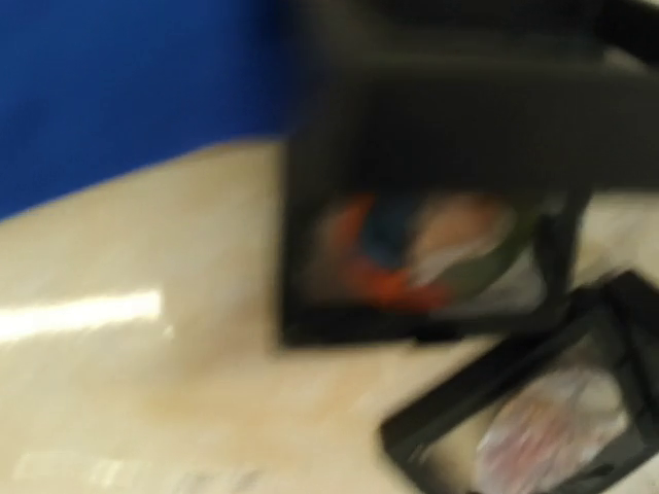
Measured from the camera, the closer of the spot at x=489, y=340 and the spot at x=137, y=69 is the spot at x=137, y=69.
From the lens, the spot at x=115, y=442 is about 5 inches away.
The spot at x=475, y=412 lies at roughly 5 inches from the camera.
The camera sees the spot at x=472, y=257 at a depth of 4 inches.
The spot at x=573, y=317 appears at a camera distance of 5 inches.
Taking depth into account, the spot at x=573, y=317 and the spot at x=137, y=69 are 4 inches apart.
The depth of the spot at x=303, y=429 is 5 inches.
